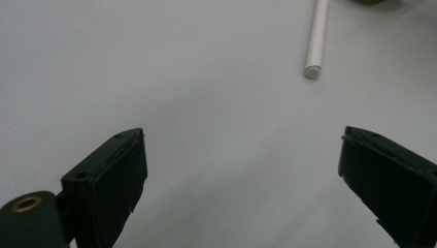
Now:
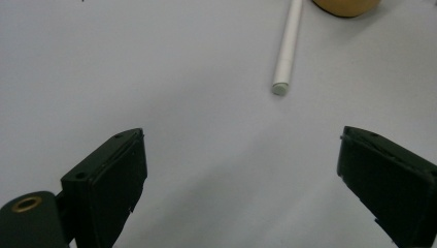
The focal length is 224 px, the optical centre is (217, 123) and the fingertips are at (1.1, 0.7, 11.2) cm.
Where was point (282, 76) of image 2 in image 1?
[315, 60]
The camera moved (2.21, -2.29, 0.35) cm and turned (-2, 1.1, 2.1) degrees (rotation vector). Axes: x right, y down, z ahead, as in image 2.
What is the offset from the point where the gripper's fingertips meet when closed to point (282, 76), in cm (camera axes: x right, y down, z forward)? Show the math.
Match in image 1: (315, 60)
Lens distortion: small
Corrected for the turn = (315, 60) rotated by (2, -1.1, -2.1) degrees = (308, 49)
Parallax in y = 49 − 76 = -27 px
Pixels from centre = 49 − 123 = -74 px
Depth = (focal length × move down − pixels from centre × move ahead) ÷ parallax = (224 × (-2.29) − (-74) × 0.35) ÷ (-27) = (-512.96 − (-25.9)) ÷ (-27) = -487.06 ÷ (-27) = 18.0 cm
Right of the camera = (x − centre x) × depth ÷ focal length = (282 − 217) × 18.0 ÷ 224 = 5.2 cm
Down from the camera = (y − centre y) × depth ÷ focal length = (76 − 123) × 18.0 ÷ 224 = -3.8 cm
From the fingertips = (right, down, depth) − fingertips = (5.2, -3.8, 18.0) − (1.1, 0.7, 11.2) = (4.1, -4.5, 6.8) cm
If I closed now, would that point be between the fingertips? no
